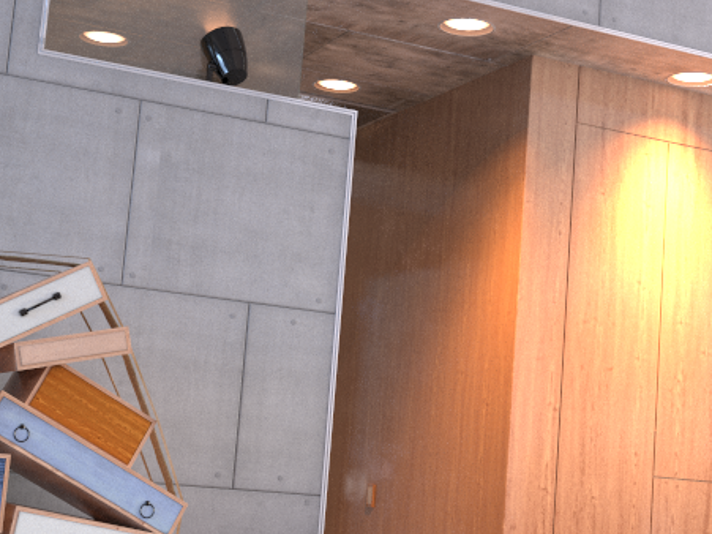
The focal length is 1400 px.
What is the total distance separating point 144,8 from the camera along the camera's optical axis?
209 inches

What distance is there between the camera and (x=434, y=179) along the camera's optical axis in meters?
7.23

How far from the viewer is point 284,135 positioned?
17.7 ft

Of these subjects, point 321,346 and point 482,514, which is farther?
point 482,514

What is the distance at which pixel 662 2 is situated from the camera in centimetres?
627

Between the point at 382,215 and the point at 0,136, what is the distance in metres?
3.15

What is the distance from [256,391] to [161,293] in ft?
1.70

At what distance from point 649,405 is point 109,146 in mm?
2954

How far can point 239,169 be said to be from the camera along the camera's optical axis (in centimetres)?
530

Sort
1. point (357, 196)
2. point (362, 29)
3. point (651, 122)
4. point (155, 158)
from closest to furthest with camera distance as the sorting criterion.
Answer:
point (155, 158) < point (362, 29) < point (651, 122) < point (357, 196)

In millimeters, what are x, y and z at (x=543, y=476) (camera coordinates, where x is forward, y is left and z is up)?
(6324, -844, -941)

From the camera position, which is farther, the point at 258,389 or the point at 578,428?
the point at 578,428

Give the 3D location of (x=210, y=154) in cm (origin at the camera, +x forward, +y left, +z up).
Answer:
(526, 55, 43)

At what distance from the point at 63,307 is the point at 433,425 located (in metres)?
3.08

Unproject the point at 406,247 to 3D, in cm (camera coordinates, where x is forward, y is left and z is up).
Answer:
(742, -27, 10)

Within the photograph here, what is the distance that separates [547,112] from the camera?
6.53 meters

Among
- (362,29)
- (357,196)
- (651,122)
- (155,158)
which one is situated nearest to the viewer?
(155,158)

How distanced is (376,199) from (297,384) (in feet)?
8.76

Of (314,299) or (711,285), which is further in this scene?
(711,285)

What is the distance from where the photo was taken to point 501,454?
6306mm

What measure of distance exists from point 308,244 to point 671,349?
2190mm

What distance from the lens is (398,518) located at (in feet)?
23.3

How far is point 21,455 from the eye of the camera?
4168mm
